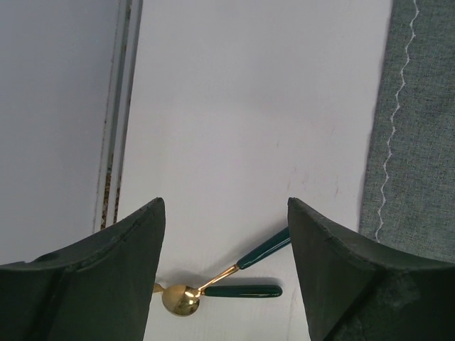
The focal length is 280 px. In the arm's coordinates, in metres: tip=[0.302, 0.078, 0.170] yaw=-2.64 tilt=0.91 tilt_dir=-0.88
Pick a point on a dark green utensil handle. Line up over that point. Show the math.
Dark green utensil handle: at (242, 291)
Where the gripper would land: (261, 190)
Error right in the picture ≈ -0.020 m
Error up in the picture ≈ -0.110 m
Picture right, in the arm's axes = (cos(yaw), sin(yaw)) = (cos(-2.64), sin(-2.64)) = (-0.877, -0.481)
Picture up, in the arm's axes = (-sin(yaw), cos(yaw)) = (0.481, -0.877)
Move = error right × picture right + error up × picture up = -0.020 × (-0.877, -0.481) + (-0.110) × (0.481, -0.877) = (-0.035, 0.106) m
Goal = tip + move = (0.302, 0.078) + (-0.035, 0.106) = (0.267, 0.184) m
Length of the move = √((-0.035)² + 0.106²) = 0.112 m
Lined up already (within 0.02 m)? 0.112 ≥ 0.02, so no
